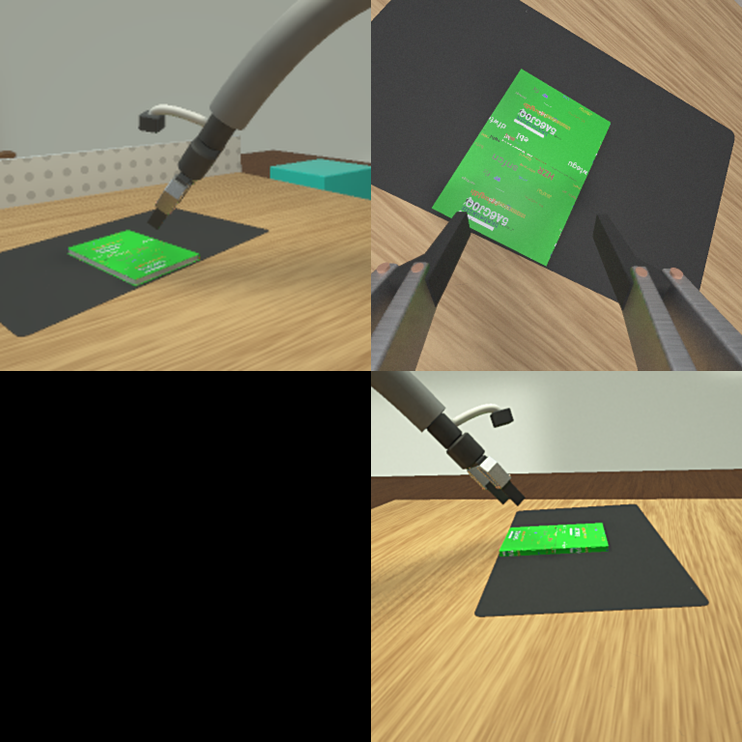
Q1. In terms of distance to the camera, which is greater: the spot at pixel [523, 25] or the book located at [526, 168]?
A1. the spot at pixel [523, 25]

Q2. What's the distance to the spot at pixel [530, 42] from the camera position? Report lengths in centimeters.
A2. 25 cm

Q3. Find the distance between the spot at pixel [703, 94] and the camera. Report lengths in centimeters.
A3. 33 cm

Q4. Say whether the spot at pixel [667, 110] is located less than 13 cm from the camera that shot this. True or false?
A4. false

